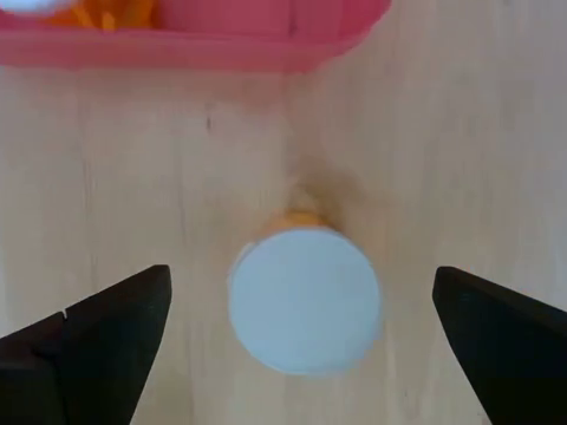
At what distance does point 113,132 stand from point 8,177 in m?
0.058

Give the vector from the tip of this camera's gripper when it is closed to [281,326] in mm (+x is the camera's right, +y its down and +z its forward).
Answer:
(-2, 14, 5)

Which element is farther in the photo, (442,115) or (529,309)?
(442,115)

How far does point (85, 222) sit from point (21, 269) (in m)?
0.042

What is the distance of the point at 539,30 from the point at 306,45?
0.330 feet

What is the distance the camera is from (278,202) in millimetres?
180

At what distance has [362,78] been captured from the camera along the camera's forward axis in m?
0.175

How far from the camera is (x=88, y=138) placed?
175mm

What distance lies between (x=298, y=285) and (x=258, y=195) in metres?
0.074

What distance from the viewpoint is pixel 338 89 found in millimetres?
175

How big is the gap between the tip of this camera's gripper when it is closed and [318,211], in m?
0.075

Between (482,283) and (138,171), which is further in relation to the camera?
(138,171)

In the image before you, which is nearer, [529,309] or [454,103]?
[529,309]

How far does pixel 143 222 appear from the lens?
180mm

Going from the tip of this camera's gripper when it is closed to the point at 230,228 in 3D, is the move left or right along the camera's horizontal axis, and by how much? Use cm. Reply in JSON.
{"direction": "left", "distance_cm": 2.7}

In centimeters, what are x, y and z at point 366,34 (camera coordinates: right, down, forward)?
(3.6, -7.9, 17.3)

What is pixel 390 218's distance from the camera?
0.181 metres

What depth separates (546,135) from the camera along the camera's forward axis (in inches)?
7.02

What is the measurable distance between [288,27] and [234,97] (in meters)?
0.039

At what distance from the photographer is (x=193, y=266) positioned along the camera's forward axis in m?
0.182

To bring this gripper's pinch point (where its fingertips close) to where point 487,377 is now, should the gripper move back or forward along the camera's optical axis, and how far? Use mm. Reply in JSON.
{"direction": "back", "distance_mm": 25}

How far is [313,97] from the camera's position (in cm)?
17.5

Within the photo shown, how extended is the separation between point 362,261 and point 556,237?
123 mm

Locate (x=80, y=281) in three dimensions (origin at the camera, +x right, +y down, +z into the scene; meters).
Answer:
(-0.101, 0.034, 0.182)

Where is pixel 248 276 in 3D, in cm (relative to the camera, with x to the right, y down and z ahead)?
(-1.1, 1.9, 11.3)
